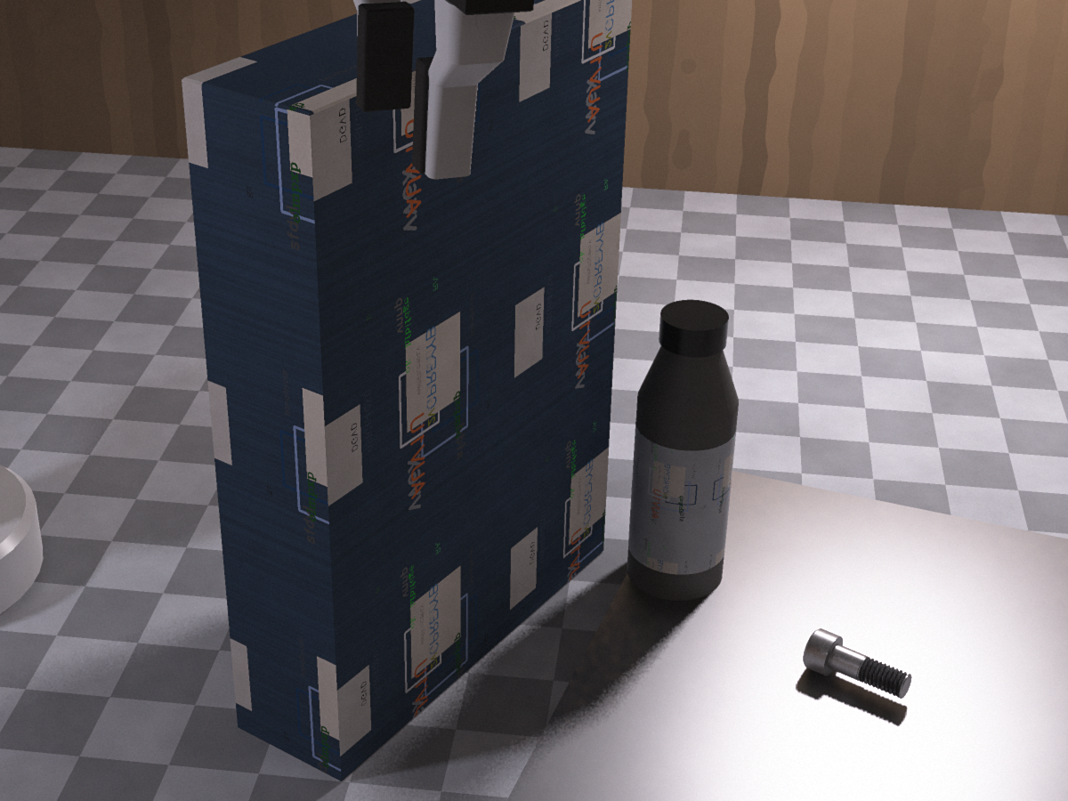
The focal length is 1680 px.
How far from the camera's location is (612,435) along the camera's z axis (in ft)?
3.001

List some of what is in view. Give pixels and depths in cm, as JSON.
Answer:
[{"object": "box", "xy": [403, 364], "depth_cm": 62.2}]

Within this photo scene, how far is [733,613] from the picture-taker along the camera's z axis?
77.6 cm

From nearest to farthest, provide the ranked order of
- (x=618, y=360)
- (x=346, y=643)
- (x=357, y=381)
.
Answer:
(x=357, y=381) < (x=346, y=643) < (x=618, y=360)

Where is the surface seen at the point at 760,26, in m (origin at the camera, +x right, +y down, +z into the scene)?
(0.155, -0.256, 1.148)

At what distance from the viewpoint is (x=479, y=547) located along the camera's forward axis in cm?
71.3

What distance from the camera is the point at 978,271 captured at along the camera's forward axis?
3.629ft

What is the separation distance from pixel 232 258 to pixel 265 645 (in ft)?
0.554

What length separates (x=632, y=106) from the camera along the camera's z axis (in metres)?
1.187

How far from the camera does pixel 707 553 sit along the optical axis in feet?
2.543

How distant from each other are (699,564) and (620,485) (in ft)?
0.347

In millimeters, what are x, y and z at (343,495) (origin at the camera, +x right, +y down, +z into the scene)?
(-70, 35, 615)

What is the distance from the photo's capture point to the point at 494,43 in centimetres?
40.6

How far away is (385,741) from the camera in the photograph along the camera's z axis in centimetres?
69.6

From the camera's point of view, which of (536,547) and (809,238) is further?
(809,238)

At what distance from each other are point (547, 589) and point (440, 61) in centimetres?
40.7

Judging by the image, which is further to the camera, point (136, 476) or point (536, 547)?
point (136, 476)

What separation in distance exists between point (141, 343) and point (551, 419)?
1.173 feet
